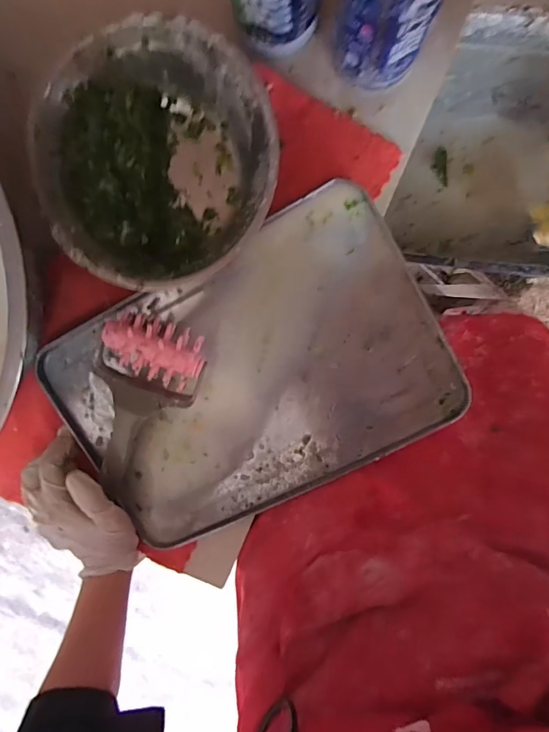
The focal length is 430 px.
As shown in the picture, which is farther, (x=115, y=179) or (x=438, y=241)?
(x=438, y=241)

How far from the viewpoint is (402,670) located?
1.003ft

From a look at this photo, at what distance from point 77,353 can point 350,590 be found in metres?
0.32

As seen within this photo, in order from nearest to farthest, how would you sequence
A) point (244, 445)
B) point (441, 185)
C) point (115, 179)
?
point (115, 179)
point (244, 445)
point (441, 185)

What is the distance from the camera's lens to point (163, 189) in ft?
1.24

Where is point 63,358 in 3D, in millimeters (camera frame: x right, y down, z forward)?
(-199, -7, 403)

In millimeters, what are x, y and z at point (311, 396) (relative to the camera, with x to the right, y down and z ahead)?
(34, 28, 400)

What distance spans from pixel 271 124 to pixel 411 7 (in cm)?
10.8

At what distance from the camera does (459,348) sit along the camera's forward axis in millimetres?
497

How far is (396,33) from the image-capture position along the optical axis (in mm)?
276

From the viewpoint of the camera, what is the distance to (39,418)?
1.435 feet

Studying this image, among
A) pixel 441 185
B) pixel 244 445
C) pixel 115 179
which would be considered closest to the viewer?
pixel 115 179

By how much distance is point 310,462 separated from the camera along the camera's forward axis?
0.41 m

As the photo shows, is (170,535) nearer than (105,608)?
No

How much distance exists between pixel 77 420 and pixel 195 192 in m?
0.24

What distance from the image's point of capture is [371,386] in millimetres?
388

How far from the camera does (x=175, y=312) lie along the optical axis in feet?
1.36

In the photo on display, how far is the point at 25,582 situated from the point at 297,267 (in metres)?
1.43

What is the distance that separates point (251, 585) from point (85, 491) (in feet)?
0.60

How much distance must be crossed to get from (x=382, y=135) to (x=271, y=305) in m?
0.17

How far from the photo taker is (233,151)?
37.2 centimetres

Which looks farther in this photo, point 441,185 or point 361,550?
point 441,185

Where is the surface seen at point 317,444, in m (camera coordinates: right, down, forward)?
(0.040, 0.074, 0.402)
